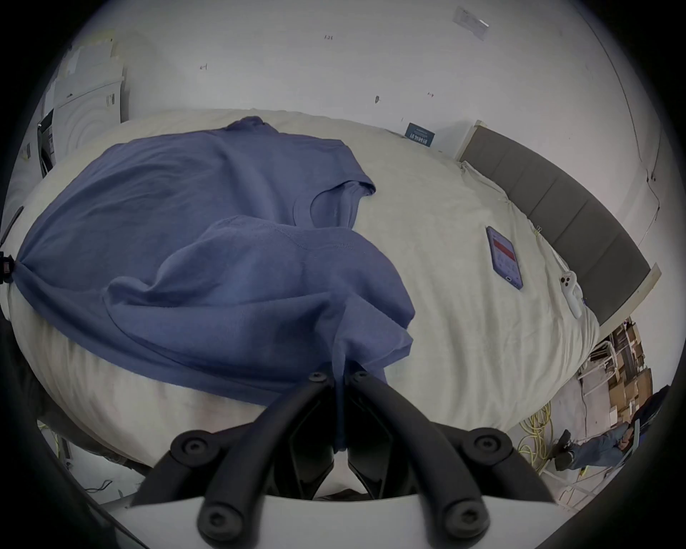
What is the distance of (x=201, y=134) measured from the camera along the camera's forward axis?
28.7 centimetres

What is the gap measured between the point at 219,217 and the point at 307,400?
7.37 inches

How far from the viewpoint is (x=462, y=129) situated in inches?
35.31

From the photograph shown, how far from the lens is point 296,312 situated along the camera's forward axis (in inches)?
4.94

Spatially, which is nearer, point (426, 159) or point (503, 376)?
point (503, 376)

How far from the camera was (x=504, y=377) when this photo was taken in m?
0.155

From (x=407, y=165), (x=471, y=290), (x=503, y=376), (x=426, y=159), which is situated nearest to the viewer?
(x=503, y=376)

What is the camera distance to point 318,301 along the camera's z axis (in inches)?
5.06

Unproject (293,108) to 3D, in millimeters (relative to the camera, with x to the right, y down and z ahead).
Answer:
(-260, -860, 802)

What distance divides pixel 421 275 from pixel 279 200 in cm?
17.8

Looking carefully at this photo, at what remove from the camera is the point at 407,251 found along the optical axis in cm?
22.4

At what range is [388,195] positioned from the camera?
11.78 inches

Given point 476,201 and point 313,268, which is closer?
point 313,268

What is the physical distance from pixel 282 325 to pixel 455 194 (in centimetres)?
49.2

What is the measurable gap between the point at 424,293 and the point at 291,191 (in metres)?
0.194

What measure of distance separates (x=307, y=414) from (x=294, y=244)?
4.42 inches

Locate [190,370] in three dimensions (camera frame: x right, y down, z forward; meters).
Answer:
(-0.104, 0.065, 0.103)

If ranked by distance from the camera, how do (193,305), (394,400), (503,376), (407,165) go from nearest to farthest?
(394,400), (193,305), (503,376), (407,165)

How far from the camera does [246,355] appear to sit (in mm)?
113

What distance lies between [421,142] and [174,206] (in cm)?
127.0

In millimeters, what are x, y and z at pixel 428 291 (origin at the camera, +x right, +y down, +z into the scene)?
(87, 17, 195)

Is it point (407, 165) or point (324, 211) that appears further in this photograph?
point (407, 165)

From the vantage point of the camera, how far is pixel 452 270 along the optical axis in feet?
0.753
